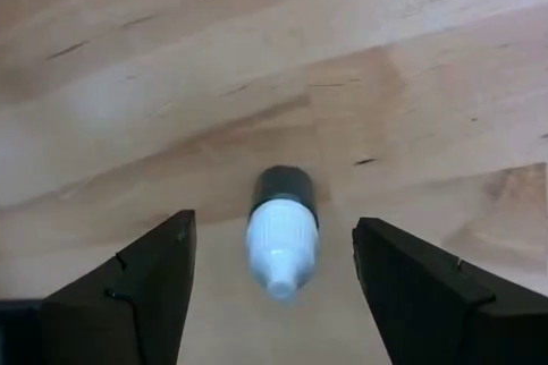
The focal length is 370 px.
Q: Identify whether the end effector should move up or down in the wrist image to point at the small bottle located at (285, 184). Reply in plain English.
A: Up, in the camera frame.
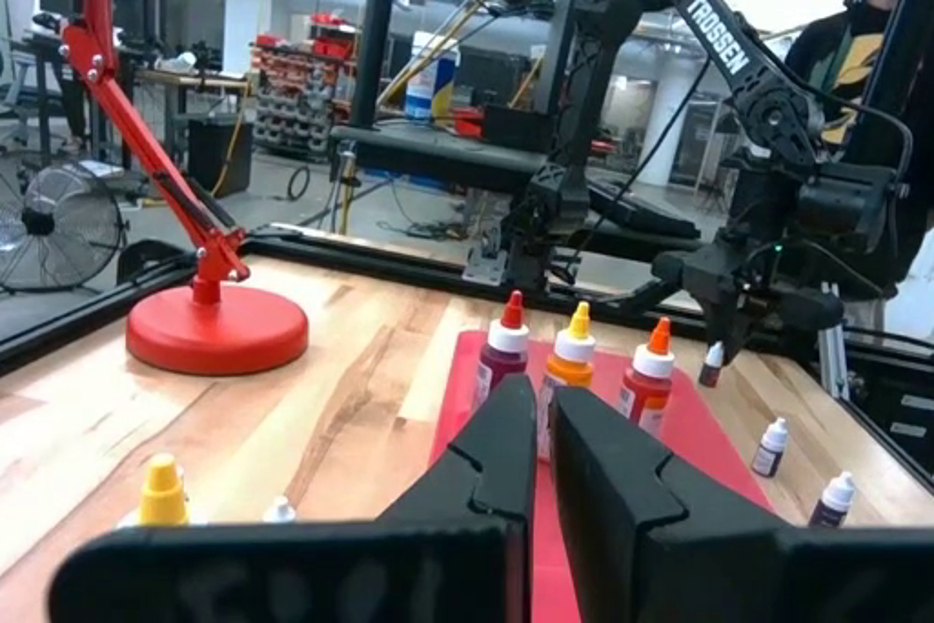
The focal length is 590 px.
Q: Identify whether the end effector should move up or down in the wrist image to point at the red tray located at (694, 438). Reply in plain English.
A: Down, in the camera frame.
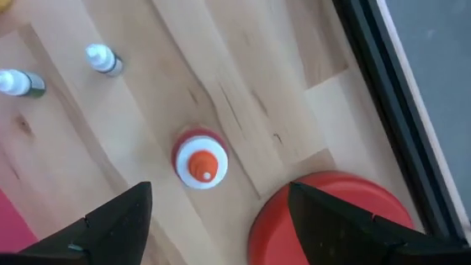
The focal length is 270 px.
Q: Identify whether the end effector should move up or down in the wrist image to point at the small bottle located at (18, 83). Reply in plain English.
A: Up, in the camera frame.
